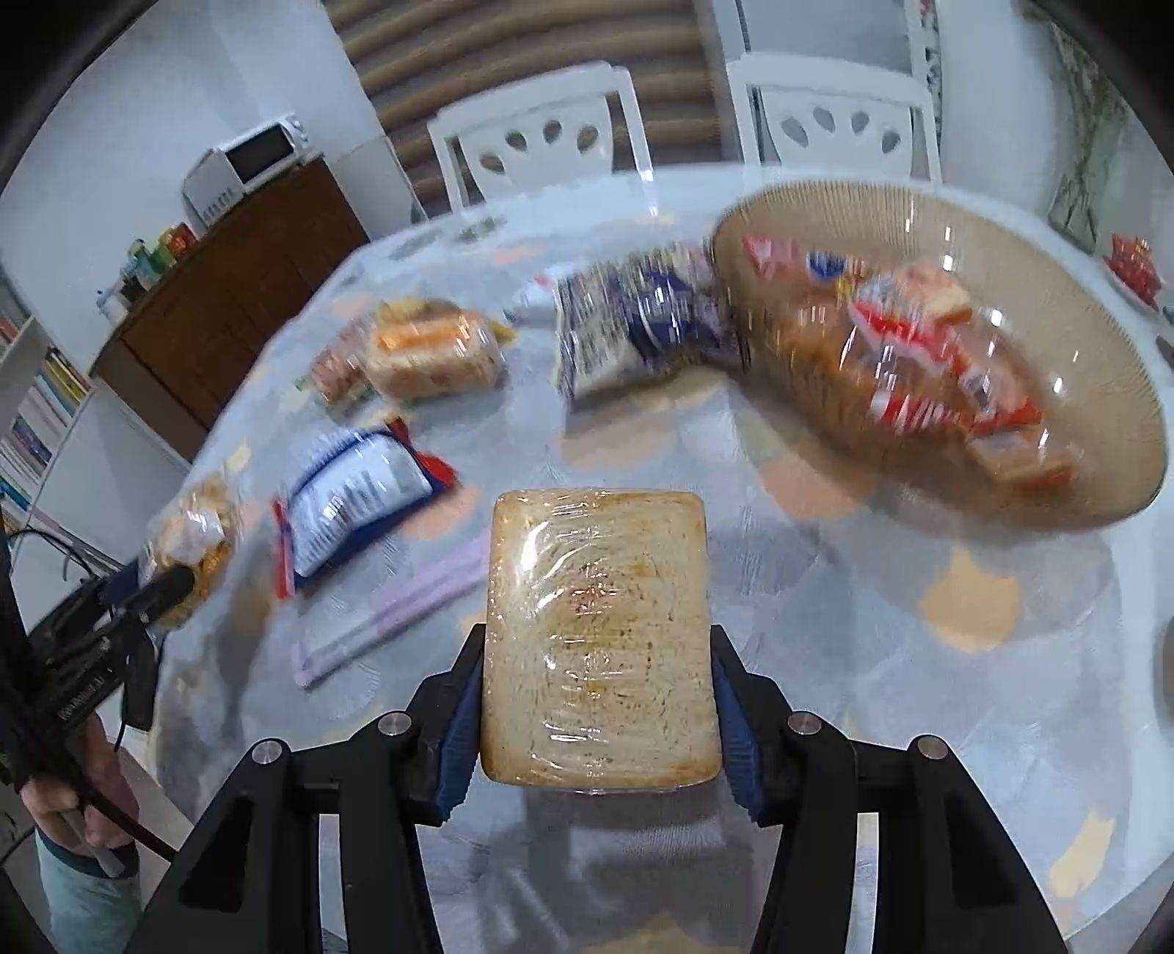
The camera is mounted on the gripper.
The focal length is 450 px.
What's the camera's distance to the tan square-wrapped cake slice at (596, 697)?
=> 9.4 centimetres
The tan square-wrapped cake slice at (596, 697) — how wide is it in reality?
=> 5.1 centimetres
